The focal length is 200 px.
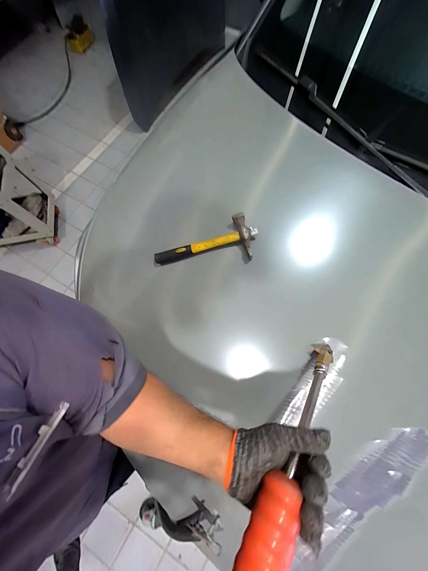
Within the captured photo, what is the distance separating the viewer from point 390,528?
3.947ft

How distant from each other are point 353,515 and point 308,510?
28.4 centimetres

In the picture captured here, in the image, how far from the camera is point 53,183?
2005 millimetres

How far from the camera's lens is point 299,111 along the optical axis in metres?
1.167

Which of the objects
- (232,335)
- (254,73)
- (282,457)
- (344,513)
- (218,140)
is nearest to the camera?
(282,457)

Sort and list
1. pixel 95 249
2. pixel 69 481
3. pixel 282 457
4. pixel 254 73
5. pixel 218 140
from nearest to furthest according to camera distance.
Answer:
1. pixel 282 457
2. pixel 69 481
3. pixel 95 249
4. pixel 254 73
5. pixel 218 140

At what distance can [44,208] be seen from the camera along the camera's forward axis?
1.519 m

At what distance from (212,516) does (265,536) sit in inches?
12.18

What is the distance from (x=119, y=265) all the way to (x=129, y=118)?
2204 millimetres

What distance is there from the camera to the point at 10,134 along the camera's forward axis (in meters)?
1.771

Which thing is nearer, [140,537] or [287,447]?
[287,447]

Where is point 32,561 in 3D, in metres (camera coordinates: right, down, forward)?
(-0.217, 0.331, 0.241)

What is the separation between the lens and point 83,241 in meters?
0.585

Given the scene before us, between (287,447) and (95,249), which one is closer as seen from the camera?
(287,447)

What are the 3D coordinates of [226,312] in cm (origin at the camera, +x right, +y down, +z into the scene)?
(11.5, 24.2, 177.5)

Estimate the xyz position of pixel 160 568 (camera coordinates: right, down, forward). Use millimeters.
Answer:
(-279, 1487, 1054)

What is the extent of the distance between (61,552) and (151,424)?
52.6 cm

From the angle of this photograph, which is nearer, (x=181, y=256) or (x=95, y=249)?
(x=181, y=256)

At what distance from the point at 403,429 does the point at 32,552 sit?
58.2 cm

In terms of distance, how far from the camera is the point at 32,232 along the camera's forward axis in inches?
55.77

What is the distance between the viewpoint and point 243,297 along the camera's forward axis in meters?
1.762

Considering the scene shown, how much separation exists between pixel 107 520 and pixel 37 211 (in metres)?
2.034

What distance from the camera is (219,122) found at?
86.0 cm
